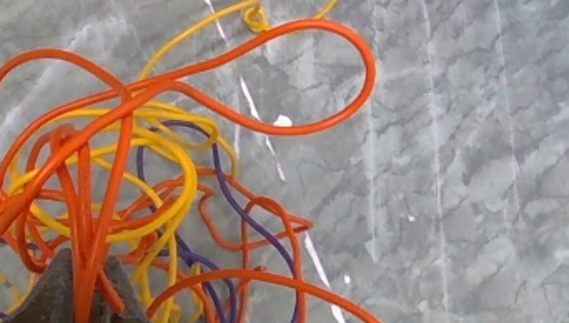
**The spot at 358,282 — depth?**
270 mm

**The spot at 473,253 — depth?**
293 mm

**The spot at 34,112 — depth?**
234 mm

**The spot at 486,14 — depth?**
326 mm

